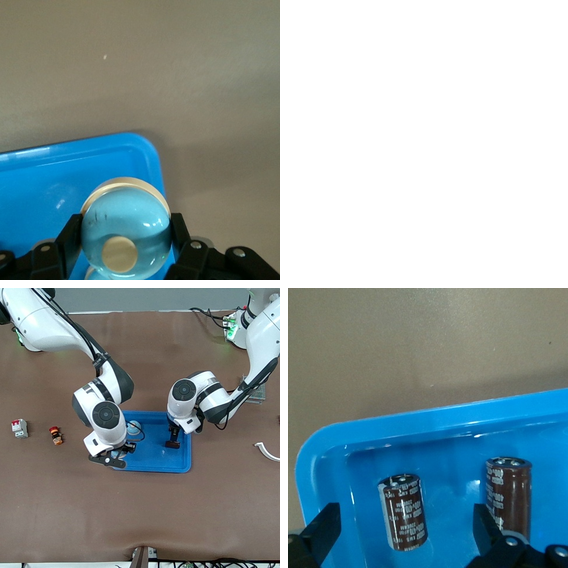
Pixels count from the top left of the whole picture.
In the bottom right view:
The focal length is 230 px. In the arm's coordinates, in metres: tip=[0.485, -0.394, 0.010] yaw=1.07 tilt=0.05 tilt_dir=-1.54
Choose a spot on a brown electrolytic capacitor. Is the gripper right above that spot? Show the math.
Brown electrolytic capacitor: at (404, 512)
Where the gripper would land: (406, 515)
Offset right in the image ≈ 0.001 m
Offset up in the image ≈ 0.010 m
Image right, in the arm's axes = (cos(yaw), sin(yaw)) = (cos(1.07), sin(1.07)) = (0.480, 0.877)
Image up, in the arm's axes = (-sin(yaw), cos(yaw)) = (-0.877, 0.480)
Move = offset right · image right + offset up · image up = 0.001 · (0.480, 0.877) + 0.010 · (-0.877, 0.480) = (-0.008, 0.006) m
New position = tip + move = (0.485, -0.394) + (-0.008, 0.006) = (0.477, -0.388) m
Distance to move = √((-0.008)² + 0.006²) = 0.010 m
Lined up (within 0.02 m)? 0.010 < 0.02, so yes
